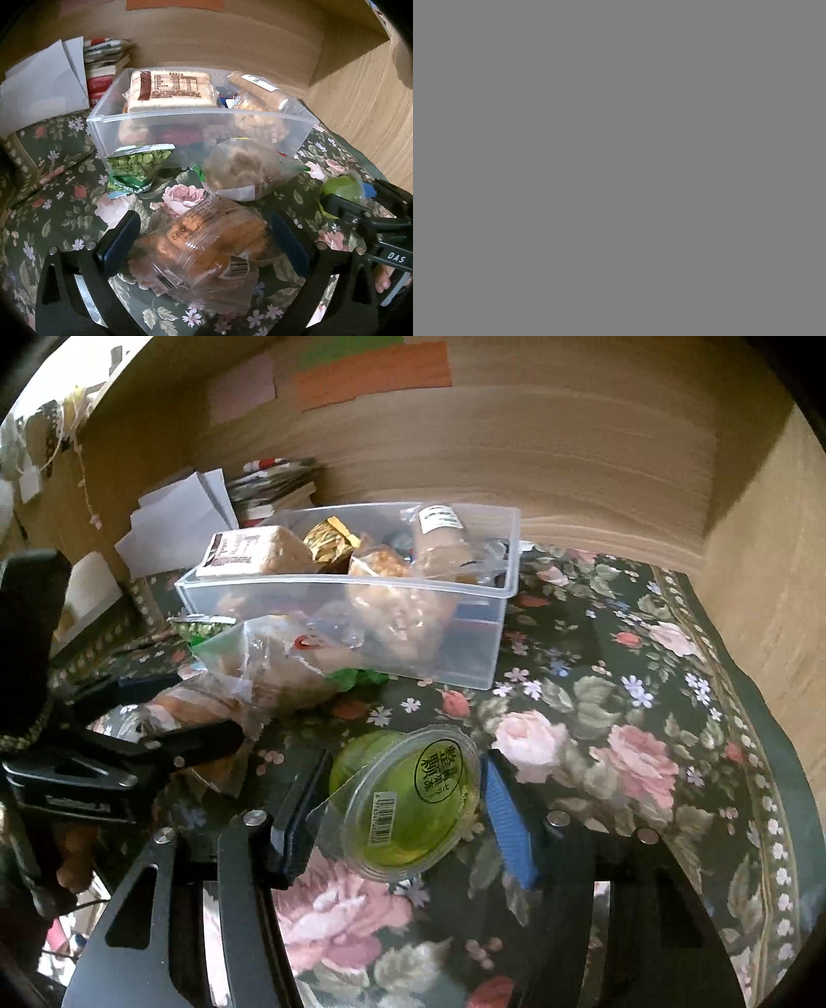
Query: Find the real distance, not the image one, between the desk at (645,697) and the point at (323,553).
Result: about 0.264 m
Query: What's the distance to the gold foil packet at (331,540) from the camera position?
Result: about 0.245 m
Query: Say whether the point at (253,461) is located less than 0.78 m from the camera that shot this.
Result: yes
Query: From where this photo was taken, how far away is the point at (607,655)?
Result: about 0.196 m
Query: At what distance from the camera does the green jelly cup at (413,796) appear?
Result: about 0.097 m
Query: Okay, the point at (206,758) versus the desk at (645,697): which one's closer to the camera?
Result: the point at (206,758)
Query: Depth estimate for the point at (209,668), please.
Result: about 0.162 m
